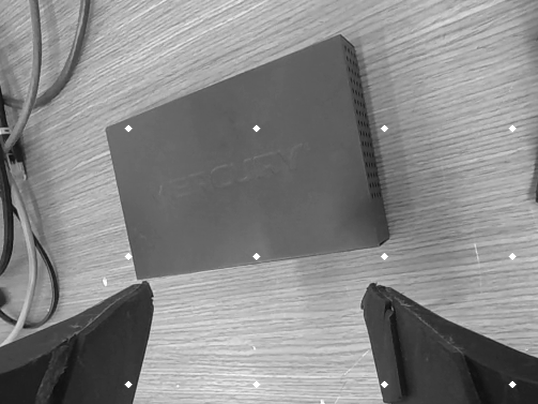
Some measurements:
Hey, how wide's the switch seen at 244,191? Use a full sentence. The breadth of the switch seen at 244,191 is about 9.8 centimetres.
